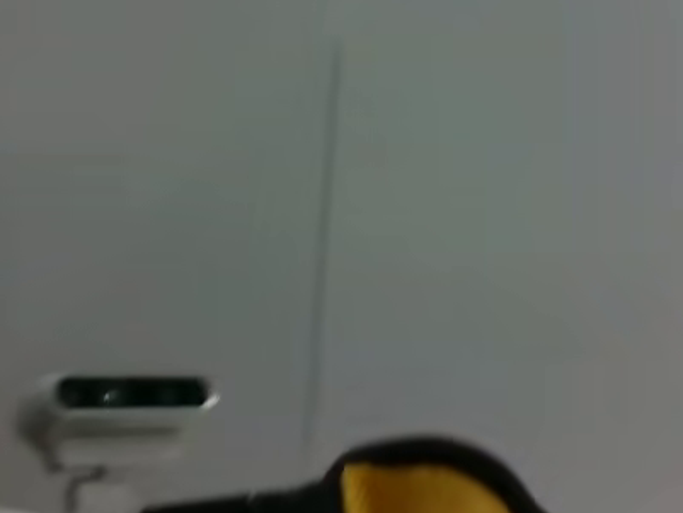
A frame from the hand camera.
Let me know the depth of the spot at (600, 157). Answer: around 0.788 m
Depth reading at the spot at (58, 24)? Answer: around 0.718 m
Compute the depth of the spot at (404, 351) in camera coordinates. Answer: around 0.782 m
